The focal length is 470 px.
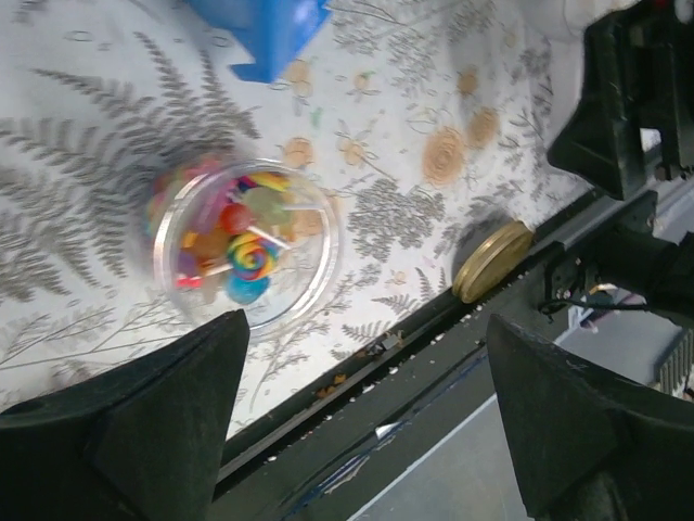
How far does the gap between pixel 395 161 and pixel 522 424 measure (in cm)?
22.5

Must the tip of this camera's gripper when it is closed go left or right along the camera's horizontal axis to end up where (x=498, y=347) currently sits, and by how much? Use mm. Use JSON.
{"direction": "right", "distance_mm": 38}

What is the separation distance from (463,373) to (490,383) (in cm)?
5.0

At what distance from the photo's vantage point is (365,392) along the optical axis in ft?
1.207

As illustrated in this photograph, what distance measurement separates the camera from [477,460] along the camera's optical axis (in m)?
0.504

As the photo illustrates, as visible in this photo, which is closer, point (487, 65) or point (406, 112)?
point (406, 112)

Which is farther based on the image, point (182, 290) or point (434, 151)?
point (434, 151)

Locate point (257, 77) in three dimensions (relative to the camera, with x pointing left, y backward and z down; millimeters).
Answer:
(37, -196, -76)

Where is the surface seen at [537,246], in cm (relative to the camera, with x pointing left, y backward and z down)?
(-19.2, -45.8, -1.4)

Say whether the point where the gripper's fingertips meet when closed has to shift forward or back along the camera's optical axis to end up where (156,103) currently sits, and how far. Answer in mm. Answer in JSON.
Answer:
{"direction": "forward", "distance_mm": 72}

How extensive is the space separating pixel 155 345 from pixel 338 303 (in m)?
0.119

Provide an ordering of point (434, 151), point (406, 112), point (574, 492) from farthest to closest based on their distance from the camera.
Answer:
point (434, 151) → point (406, 112) → point (574, 492)

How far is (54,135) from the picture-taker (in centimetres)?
20.4

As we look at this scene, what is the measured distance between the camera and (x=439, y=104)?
0.314m

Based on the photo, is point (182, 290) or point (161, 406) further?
point (182, 290)

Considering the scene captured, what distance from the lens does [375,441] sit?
39.4cm

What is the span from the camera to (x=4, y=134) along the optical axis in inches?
7.69

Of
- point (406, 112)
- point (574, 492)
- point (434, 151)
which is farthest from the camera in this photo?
point (434, 151)

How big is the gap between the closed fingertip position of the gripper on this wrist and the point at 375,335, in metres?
0.210

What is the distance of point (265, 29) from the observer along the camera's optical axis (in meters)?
0.168

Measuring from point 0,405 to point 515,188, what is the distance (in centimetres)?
37.1

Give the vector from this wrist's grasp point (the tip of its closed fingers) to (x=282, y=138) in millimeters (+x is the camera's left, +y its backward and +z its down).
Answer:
(41, -112, -88)

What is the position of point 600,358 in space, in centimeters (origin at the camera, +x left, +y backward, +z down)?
(-34.0, -60.3, 13.2)

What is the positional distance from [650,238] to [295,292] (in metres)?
0.383

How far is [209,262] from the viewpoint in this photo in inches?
8.80

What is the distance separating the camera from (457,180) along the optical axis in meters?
0.347

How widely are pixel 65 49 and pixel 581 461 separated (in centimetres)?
23.0
